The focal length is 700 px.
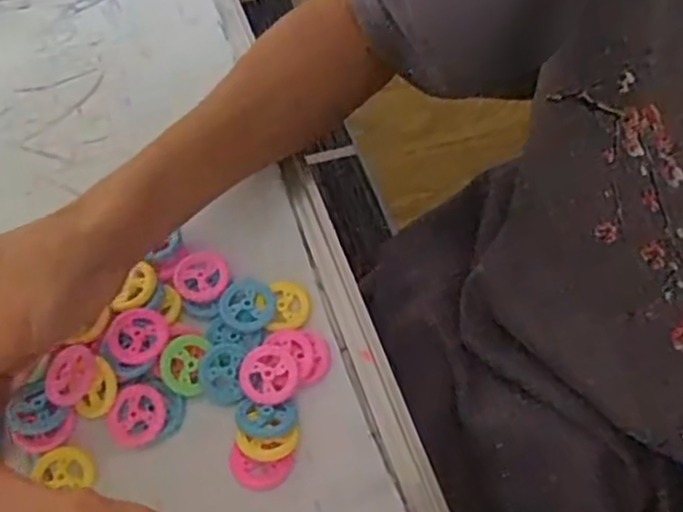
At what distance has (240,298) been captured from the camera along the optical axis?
1.239ft

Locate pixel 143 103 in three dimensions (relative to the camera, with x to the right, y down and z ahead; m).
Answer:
(-0.127, -0.098, 0.451)

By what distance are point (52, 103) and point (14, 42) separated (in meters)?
0.07

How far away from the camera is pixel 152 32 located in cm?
48.3

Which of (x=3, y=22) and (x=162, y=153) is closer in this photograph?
(x=162, y=153)

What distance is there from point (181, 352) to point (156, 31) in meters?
0.25

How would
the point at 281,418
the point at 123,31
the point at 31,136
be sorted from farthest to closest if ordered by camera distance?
the point at 123,31
the point at 31,136
the point at 281,418

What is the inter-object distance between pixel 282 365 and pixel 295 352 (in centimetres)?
1.1

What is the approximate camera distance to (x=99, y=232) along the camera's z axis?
314 millimetres

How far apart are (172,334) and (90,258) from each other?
6.5cm

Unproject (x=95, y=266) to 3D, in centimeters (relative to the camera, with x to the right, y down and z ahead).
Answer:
(-10.9, 0.5, 31.1)

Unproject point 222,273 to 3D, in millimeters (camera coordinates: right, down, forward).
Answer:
(-65, 10, 383)

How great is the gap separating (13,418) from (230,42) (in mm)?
276

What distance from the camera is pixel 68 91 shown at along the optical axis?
1.483ft

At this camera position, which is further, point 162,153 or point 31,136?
point 31,136

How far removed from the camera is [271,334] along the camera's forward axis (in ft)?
1.21

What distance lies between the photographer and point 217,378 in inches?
13.93

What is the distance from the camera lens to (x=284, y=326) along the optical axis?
0.37 metres

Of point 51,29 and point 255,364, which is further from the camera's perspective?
point 51,29

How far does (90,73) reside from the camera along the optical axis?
0.46 m

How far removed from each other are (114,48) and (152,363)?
9.33 inches

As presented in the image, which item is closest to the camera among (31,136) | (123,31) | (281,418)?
(281,418)

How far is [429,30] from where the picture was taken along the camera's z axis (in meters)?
0.42
